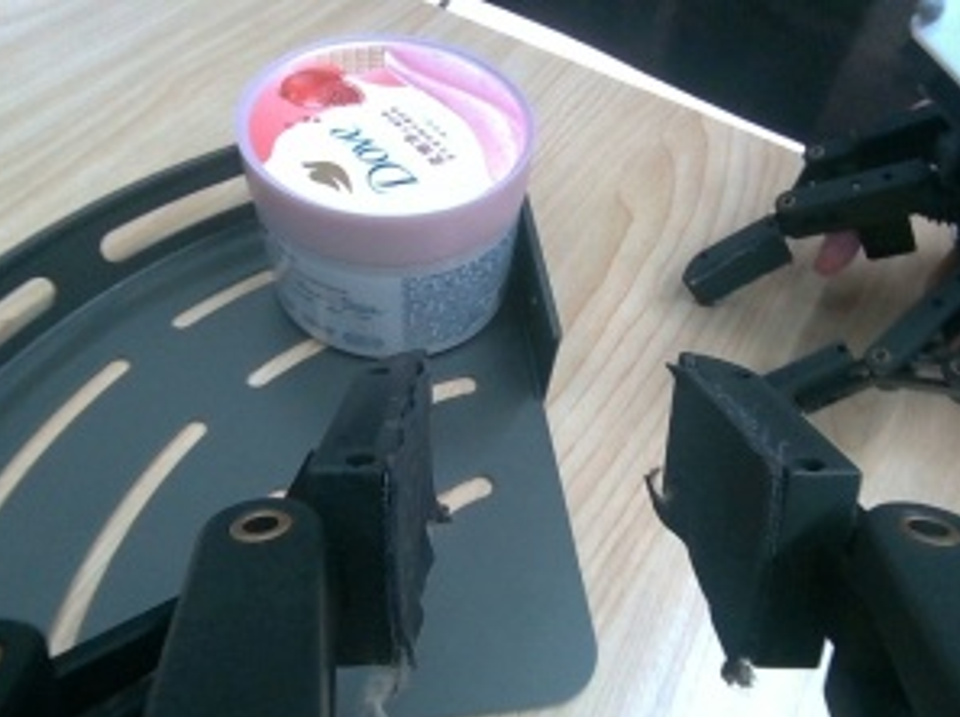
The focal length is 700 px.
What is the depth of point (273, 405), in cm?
24.5
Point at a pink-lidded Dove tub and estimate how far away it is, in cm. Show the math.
Position in the image: (386, 195)
Edges: (253, 197), (522, 197)
Apparent span = 522 − 253 = 269 px
Real span ≈ 8.3 cm
Depth = focal length × real span / apparent span = 700 × 8.3 / 269 = 21.6 cm
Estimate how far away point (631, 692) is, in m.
0.20
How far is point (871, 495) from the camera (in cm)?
24.7
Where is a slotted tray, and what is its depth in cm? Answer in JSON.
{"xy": [46, 482], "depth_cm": 22.2}
